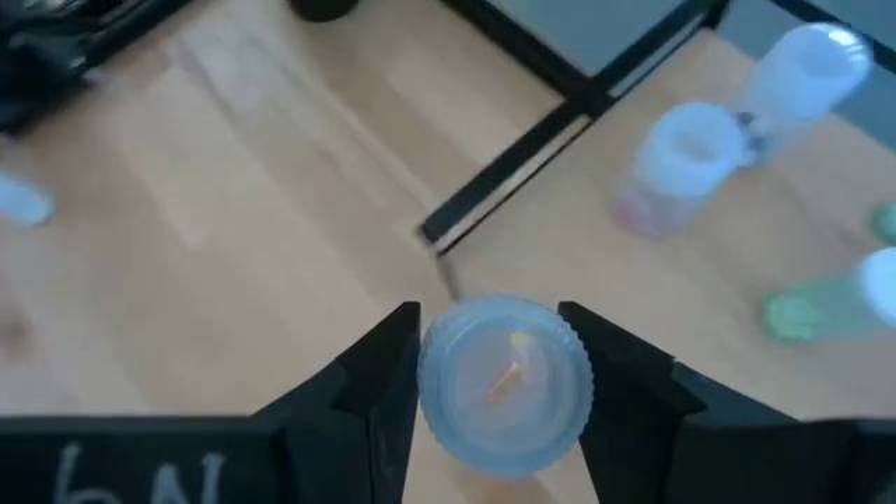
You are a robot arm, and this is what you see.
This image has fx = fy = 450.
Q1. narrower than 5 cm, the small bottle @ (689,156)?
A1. yep

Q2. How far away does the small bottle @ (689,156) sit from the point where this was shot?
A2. 16.2 cm

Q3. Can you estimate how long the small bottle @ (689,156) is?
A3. 6.7 cm

